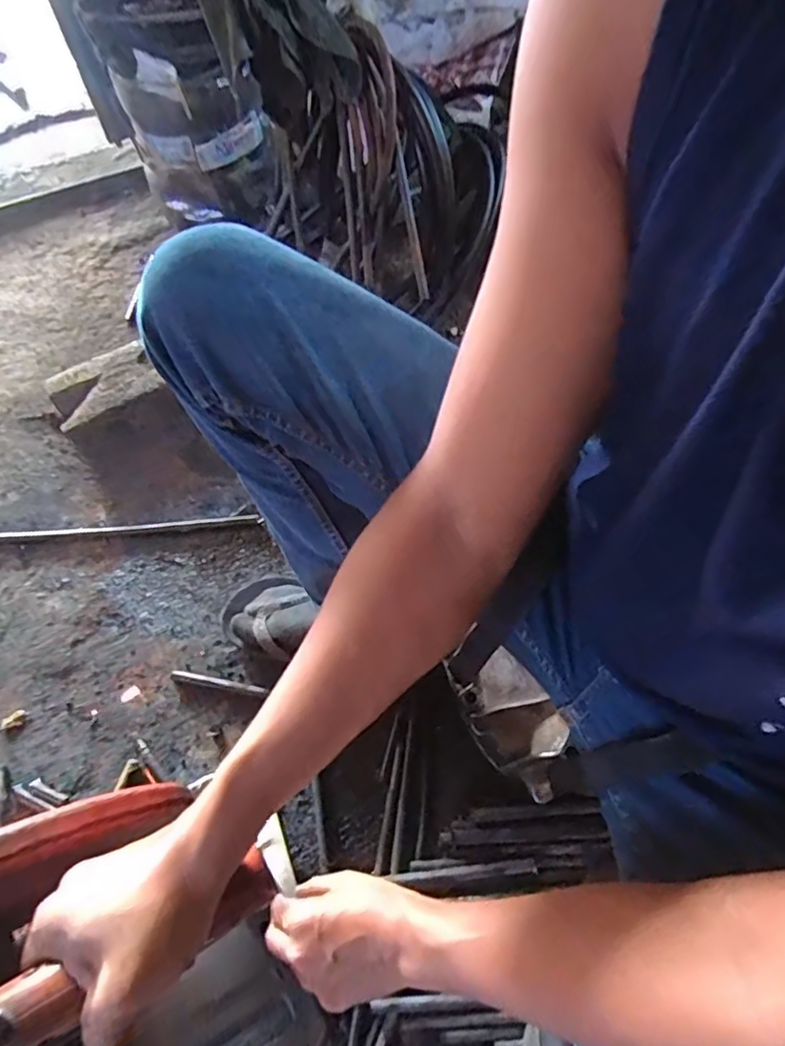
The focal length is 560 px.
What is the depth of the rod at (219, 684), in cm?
68.9
